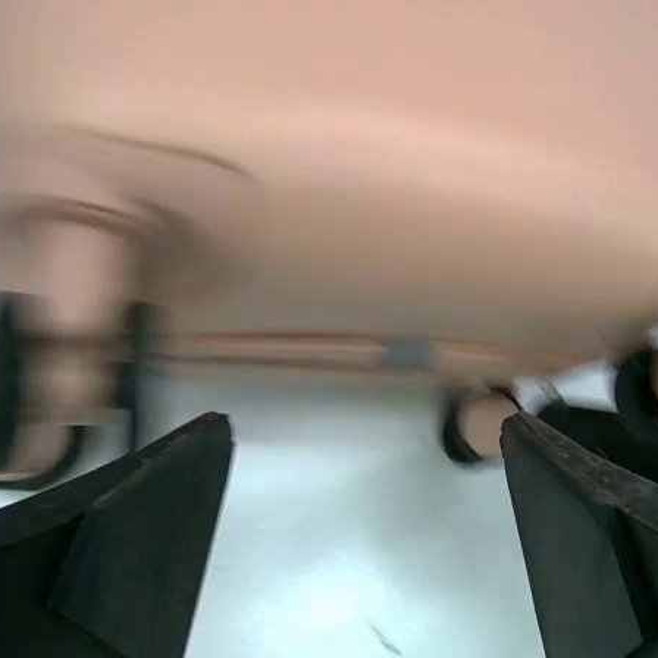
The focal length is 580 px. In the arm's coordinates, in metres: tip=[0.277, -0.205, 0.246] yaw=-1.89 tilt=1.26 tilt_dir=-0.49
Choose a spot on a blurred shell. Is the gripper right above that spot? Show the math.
Blurred shell: pixel (354, 163)
Spot straight below the gripper: (199, 494)
Error right in the picture ~ 0.001 m
Error up in the picture ~ 0.086 m
Picture right, in the arm's axes = (cos(yaw), sin(yaw)) = (cos(-1.89), sin(-1.89)) = (-0.314, -0.949)
Picture up, in the arm's axes = (-sin(yaw), cos(yaw)) = (0.949, -0.314)
Move = error right * picture right + error up * picture up = 0.001 * (-0.314, -0.949) + 0.086 * (0.949, -0.314) = (0.081, -0.028) m
New position = tip + move = (0.277, -0.205) + (0.081, -0.028) = (0.358, -0.233) m
Distance to move = sqrt(0.081**2 + (-0.028)**2) = 0.086 m
Lined up (within 0.02 m)? 0.086 >= 0.02, so no
